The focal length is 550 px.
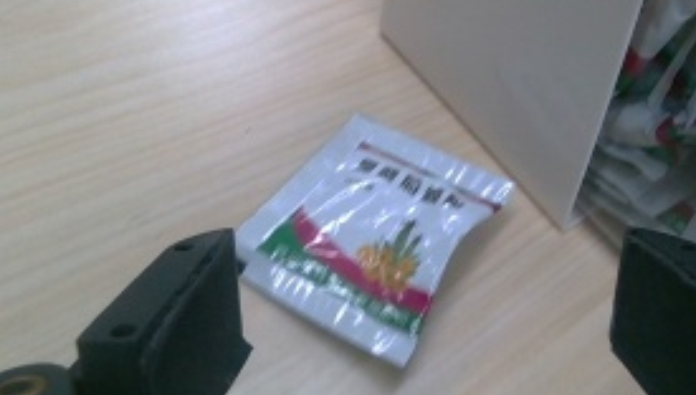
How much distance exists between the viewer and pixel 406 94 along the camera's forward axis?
0.772 ft

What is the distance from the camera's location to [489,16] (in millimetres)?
190

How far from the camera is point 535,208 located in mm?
206

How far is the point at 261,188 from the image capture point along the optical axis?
200 mm

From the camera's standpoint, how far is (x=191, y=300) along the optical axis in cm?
7.8

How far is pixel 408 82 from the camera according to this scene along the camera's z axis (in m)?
0.240

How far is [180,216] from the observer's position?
0.191 metres

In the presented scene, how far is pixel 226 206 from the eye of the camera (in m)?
0.195

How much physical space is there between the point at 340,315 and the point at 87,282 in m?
0.080

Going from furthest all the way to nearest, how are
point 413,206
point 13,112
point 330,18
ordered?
point 330,18 → point 13,112 → point 413,206

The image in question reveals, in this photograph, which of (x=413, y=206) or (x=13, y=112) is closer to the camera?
(x=413, y=206)

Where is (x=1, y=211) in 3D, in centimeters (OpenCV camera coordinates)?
(-11.4, 0.5, 18.5)

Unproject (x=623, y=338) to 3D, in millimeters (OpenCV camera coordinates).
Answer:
(49, 25, 93)

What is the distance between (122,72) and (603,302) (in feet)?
0.665

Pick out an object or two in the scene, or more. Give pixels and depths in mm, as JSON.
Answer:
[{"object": "box", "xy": [520, 39], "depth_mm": 182}]

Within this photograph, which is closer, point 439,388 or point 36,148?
point 439,388

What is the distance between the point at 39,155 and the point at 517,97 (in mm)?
170

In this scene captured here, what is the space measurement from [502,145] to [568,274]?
5.5 cm
